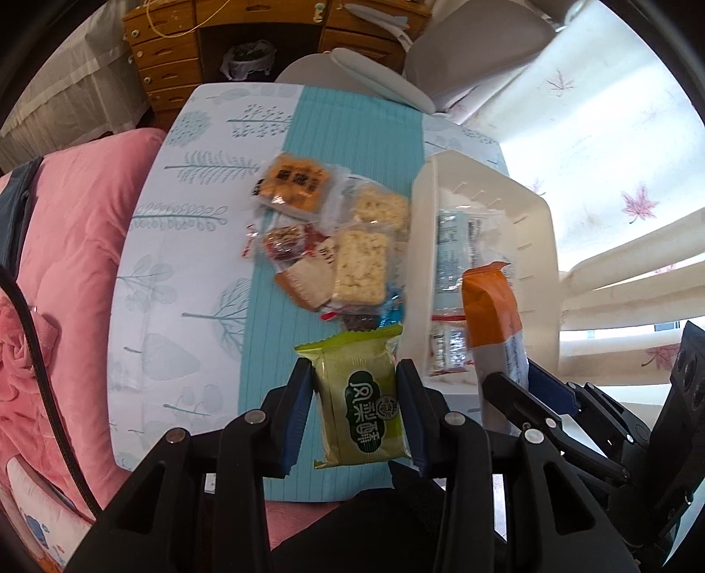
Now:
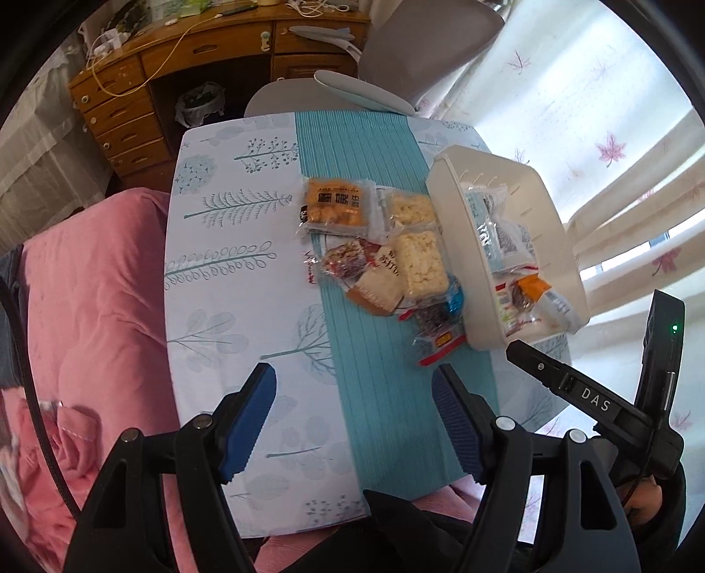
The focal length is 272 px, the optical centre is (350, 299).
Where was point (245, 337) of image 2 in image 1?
[175, 291]
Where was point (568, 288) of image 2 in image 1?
[542, 343]
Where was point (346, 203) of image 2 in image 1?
[303, 185]
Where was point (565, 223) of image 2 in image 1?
[563, 271]
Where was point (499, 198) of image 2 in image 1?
[491, 223]
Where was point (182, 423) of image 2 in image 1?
[108, 352]
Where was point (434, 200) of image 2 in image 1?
[413, 204]
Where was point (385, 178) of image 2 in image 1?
[369, 170]
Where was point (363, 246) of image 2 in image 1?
[307, 232]
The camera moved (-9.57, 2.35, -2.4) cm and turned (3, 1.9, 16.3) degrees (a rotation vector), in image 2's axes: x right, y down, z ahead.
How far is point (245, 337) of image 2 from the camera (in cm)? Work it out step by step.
Match in image 1: (175, 291)
Lens distortion: too large to triangulate
Depth by eye ≈ 30.7 cm
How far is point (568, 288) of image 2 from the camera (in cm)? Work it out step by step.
Match in image 1: (542, 343)
Lens distortion: too large to triangulate
Depth by eye ≈ 37.6 cm
